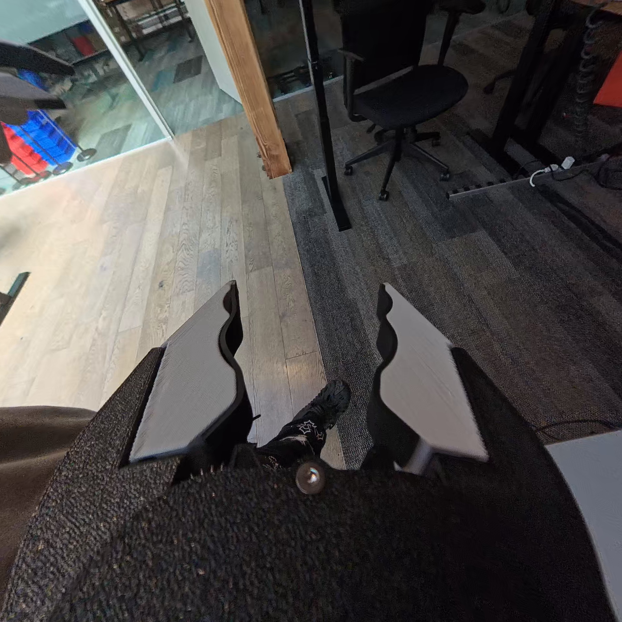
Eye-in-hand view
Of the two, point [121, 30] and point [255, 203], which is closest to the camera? Point [255, 203].
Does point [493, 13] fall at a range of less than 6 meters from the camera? Yes.
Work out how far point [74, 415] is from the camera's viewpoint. 0.32 meters.
